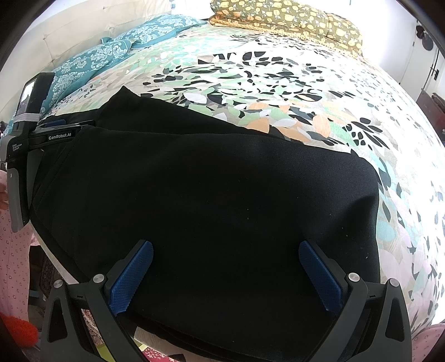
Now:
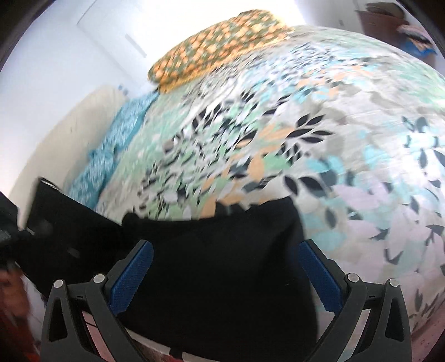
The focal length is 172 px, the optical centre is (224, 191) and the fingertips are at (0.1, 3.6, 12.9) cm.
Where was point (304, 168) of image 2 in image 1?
[368, 155]
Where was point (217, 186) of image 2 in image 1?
[272, 114]
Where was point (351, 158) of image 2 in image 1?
[401, 177]
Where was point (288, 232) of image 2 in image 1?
[369, 202]
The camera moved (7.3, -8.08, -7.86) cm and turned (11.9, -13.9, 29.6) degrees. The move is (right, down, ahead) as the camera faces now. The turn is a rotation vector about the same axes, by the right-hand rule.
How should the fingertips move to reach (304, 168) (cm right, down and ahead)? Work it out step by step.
In image 1: (368, 155)
Lens distortion: too large to triangulate
Estimated depth ≈ 21.1 cm
Right of the camera ≈ 10.6 cm
Down from the camera ≈ -3.1 cm
From the fingertips = (right, down, depth) - fingertips = (10.6, -3.1, 21.1) - (0.1, 3.6, 12.9) = (10.5, -6.7, 8.2) cm
Between the fingers? no
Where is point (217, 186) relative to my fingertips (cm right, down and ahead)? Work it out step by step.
In image 1: (272, 114)
Lens distortion: too large to triangulate
Estimated depth ≈ 28.1 cm
Right of the camera = (x - centre x) · depth / focal length = (217 - 224) · 28.1 / 172 = -1.1 cm
Down from the camera = (y - centre y) · depth / focal length = (186 - 191) · 28.1 / 172 = -0.8 cm
From the fingertips = (right, down, depth) - fingertips = (-1.1, -0.8, 28.1) - (0.1, 3.6, 12.9) = (-1.2, -4.4, 15.2) cm
Between the fingers? no
